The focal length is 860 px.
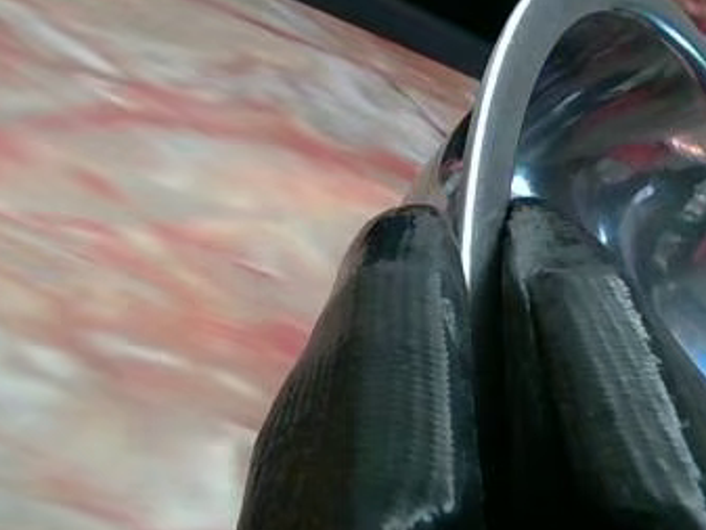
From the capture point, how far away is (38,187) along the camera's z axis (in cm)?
39.1

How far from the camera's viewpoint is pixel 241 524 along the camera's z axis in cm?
6.7

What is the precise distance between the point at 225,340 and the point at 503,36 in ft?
0.898

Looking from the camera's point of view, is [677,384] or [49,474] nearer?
[677,384]

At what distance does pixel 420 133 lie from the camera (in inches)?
28.99

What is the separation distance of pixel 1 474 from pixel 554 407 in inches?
9.26

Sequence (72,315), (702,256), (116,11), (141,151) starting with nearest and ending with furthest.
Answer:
(702,256) < (72,315) < (141,151) < (116,11)

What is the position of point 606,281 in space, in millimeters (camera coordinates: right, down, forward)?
(22, 1, 72)

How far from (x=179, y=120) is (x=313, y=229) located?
0.113m

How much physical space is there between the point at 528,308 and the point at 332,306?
0.68 inches

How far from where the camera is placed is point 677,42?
6.54 inches

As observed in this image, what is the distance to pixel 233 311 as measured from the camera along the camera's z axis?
384 mm

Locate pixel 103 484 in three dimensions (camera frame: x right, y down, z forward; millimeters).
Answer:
(-77, 68, 276)

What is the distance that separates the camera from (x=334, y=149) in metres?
0.604

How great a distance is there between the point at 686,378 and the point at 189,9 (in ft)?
2.317

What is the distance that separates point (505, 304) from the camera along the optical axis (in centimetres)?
7.9

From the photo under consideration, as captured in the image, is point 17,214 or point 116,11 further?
point 116,11

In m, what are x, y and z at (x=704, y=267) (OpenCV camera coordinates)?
(0.082, 0.001, 0.194)

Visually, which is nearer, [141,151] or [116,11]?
[141,151]

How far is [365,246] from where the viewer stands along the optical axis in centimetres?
8.2

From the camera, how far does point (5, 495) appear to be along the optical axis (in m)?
0.257

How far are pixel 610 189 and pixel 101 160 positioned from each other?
32.0cm

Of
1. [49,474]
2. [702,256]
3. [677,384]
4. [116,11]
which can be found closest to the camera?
[677,384]
